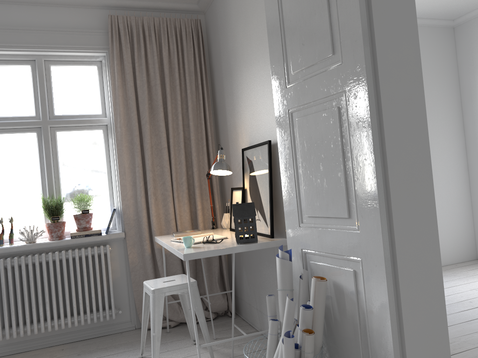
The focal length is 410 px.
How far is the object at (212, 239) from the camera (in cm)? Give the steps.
Edge pixels: (202, 239), (226, 238)
True size ≈ 14.8 cm
Size in pixels = √((226 - 202)² + (239 - 238)²) = 24 px
Depth = focal length × true size / size in pixels = 410 × 14.8 / 24 = 252.8 cm
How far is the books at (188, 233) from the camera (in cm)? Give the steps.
Edge pixels: (173, 235), (201, 231)
True size ≈ 22.1 cm
Size in pixels = √((201 - 173)² + (235 - 231)²) = 28 px
Depth = focal length × true size / size in pixels = 410 × 22.1 / 28 = 323.6 cm
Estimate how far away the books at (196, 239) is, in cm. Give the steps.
Edge pixels: (171, 240), (227, 236)
True size ≈ 38.2 cm
Size in pixels = √((227 - 171)² + (240 - 236)²) = 56 px
Depth = focal length × true size / size in pixels = 410 × 38.2 / 56 = 279.7 cm
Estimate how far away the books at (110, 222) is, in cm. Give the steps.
Edge pixels: (115, 208), (106, 234)
True size ≈ 23.3 cm
Size in pixels = √((115 - 106)² + (234 - 208)²) = 28 px
Depth = focal length × true size / size in pixels = 410 × 23.3 / 28 = 341.2 cm
